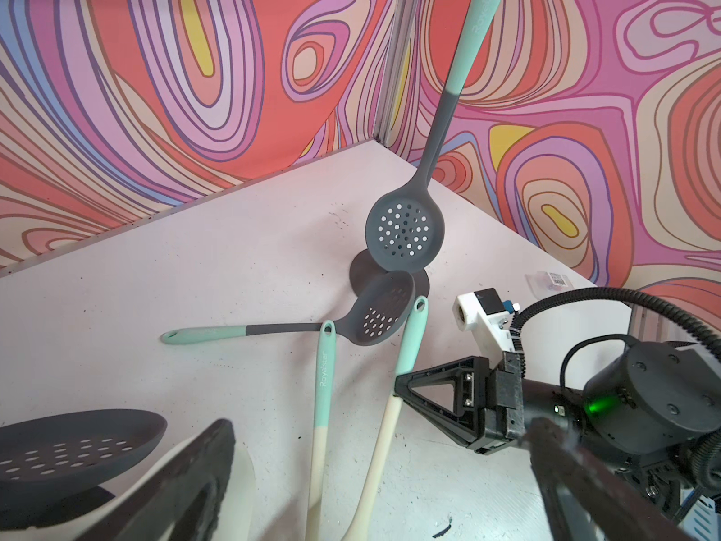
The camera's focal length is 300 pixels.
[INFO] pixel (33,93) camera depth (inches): 15
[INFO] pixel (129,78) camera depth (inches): 17
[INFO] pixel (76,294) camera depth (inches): 16
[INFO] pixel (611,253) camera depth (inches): 24
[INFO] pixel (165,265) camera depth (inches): 18
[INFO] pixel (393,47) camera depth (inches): 29
